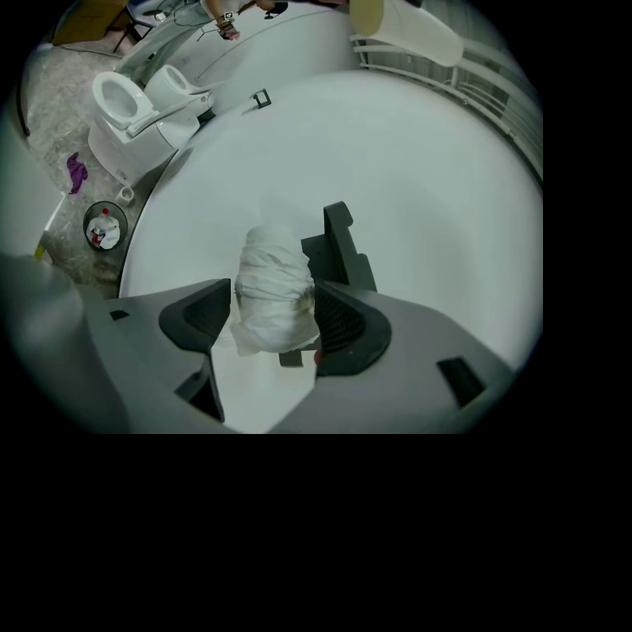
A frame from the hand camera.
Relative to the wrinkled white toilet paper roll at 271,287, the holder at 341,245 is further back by 2.4cm.
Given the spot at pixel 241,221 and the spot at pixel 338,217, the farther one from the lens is the spot at pixel 241,221.
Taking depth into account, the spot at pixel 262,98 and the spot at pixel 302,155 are 96.0cm apart.
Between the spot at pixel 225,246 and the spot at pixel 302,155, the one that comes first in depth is the spot at pixel 225,246.
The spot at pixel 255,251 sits 10.0cm from the camera.
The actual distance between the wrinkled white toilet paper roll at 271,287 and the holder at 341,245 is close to 7.1cm.
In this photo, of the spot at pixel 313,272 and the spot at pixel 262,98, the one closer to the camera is the spot at pixel 313,272.
